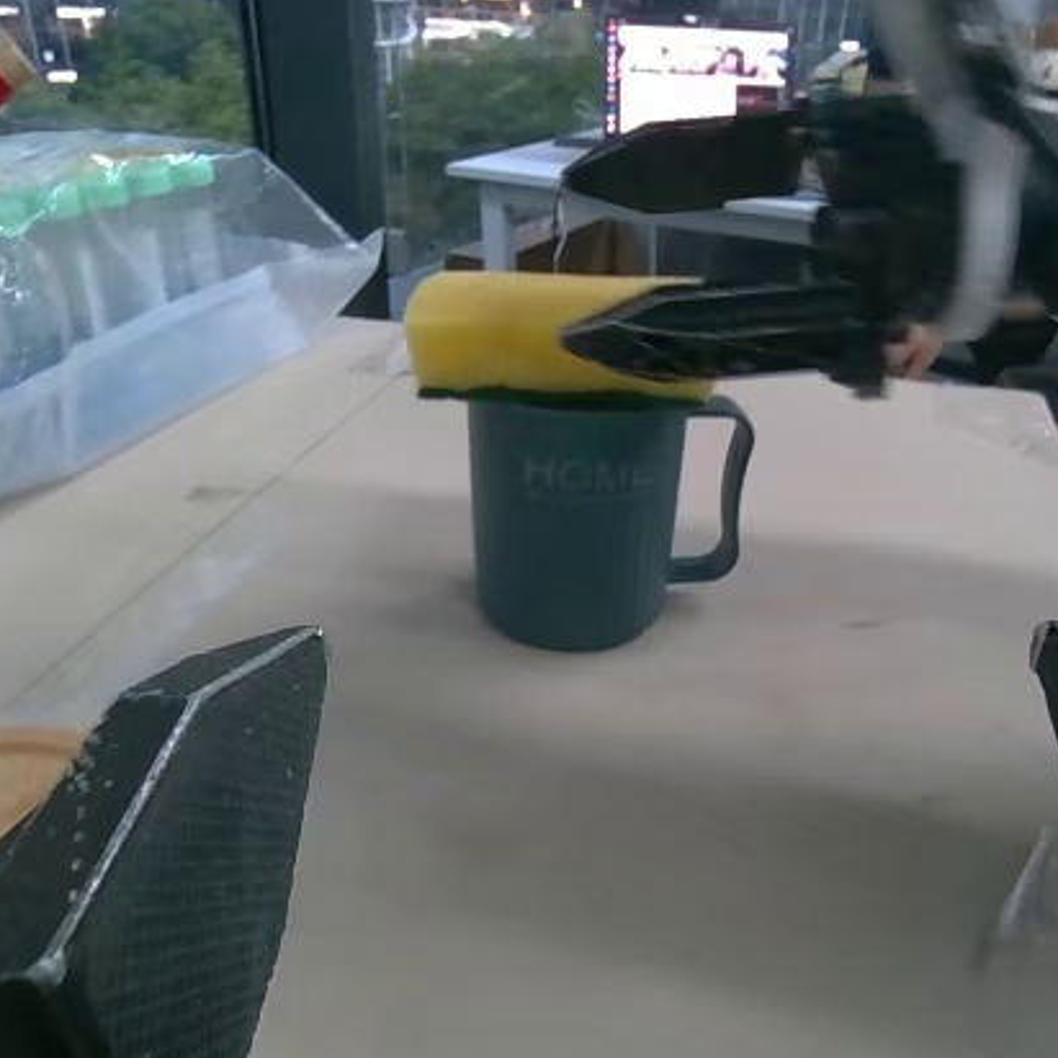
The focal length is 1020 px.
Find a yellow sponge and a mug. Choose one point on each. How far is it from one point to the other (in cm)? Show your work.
Yellow sponge: pixel (513, 333), depth ≈ 29.9 cm
Mug: pixel (570, 529), depth ≈ 33.9 cm
Difference across the image ≈ 5.7 cm
Depth difference = 33.9 - 29.9 = 4.0 cm
Distance = sqrt(difference across the image^2 + depth difference^2) = sqrt(5.7^2 + 4.0^2) = 7.0 cm
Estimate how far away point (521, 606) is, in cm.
36.1
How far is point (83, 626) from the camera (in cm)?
37.5
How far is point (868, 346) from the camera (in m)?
0.264
